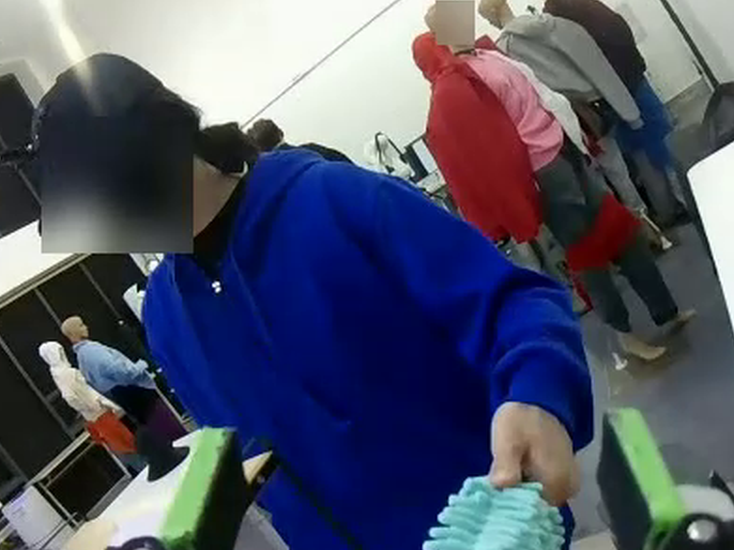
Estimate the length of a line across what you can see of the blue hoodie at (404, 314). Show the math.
Actual span ≈ 35.0 cm
Edge pixels: (283, 463), (474, 231)
Apparent span = sqrt((474 - 283)^2 + (463 - 231)^2) = 301 px
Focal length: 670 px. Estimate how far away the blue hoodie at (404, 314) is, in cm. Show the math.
Distance from the camera = focal length * actual span / apparent span = 670 * 35.0 / 301 = 77.9 cm
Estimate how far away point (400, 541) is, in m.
0.742
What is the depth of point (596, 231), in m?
2.388
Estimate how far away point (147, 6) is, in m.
5.722
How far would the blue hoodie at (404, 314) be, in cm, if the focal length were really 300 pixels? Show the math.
Distance from the camera = focal length * actual span / apparent span = 300 * 35.0 / 301 = 34.9 cm
